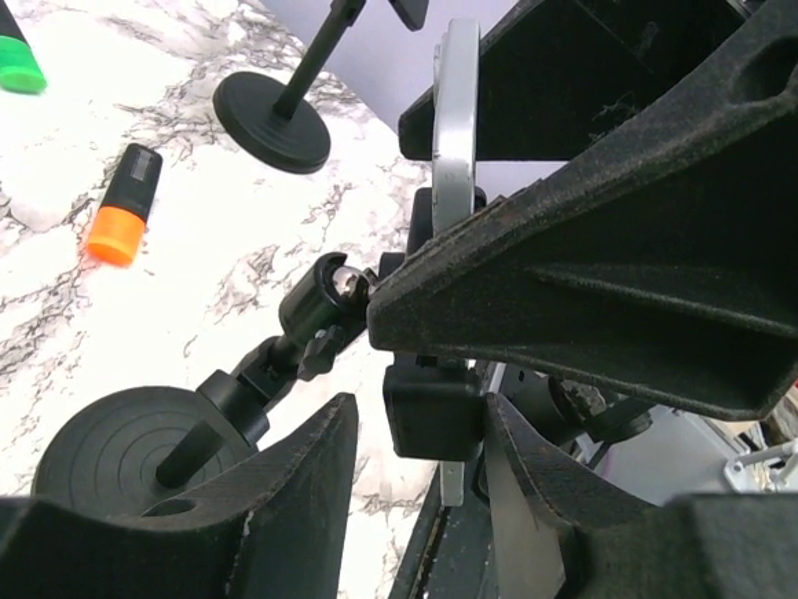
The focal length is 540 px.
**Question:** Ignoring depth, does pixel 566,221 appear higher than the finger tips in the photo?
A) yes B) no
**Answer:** A)

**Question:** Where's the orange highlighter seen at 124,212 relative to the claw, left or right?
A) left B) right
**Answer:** A)

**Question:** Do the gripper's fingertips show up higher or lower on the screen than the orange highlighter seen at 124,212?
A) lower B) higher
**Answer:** A)

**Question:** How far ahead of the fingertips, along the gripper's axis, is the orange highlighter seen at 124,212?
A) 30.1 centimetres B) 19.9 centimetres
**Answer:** B)

